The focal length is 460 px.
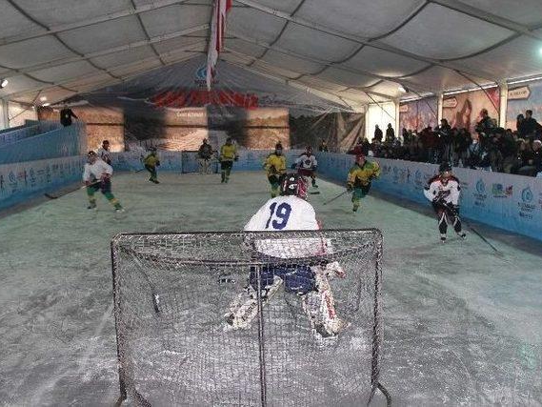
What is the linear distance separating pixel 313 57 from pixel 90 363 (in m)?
18.3

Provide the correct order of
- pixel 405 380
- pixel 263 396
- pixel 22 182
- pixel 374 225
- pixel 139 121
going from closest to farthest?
pixel 263 396 < pixel 405 380 < pixel 374 225 < pixel 22 182 < pixel 139 121

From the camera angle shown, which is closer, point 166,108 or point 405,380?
point 405,380

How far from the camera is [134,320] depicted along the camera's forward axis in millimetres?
5324

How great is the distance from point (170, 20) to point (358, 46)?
754 centimetres

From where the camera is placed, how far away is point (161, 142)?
2966 centimetres

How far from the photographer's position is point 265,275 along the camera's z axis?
14.9 ft

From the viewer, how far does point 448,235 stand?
32.5 ft

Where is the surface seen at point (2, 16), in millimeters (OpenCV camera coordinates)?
(-7316, -5088, 12749)

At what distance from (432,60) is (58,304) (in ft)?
47.3

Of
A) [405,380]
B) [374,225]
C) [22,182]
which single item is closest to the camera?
[405,380]

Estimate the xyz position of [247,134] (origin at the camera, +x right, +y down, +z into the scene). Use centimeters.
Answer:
(-156, -453, 3051)

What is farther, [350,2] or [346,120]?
[346,120]

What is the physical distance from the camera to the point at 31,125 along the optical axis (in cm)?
2210

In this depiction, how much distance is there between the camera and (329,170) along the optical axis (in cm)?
2584

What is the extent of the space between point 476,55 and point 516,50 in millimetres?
1413

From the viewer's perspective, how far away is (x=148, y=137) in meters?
29.5

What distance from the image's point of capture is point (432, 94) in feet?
71.4

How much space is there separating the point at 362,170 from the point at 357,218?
4.34 ft

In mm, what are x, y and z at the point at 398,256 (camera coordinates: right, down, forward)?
(2292, 957, 8241)

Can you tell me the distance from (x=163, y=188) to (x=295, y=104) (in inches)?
528

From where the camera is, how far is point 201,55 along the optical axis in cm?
2891
